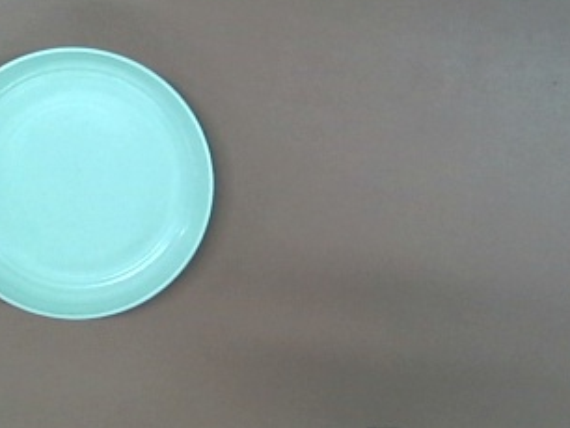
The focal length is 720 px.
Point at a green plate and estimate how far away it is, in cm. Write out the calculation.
Position in the image: (75, 185)
Edges: (75, 47), (75, 319)
Size in the image = 319 - 47 = 272 px
Physical size ≈ 20.1 cm
Depth = focal length * physical size / size in the image = 720 * 20.1 / 272 = 53.2 cm
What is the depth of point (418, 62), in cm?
55.7
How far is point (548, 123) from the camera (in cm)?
57.3
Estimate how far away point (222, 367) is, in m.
0.574
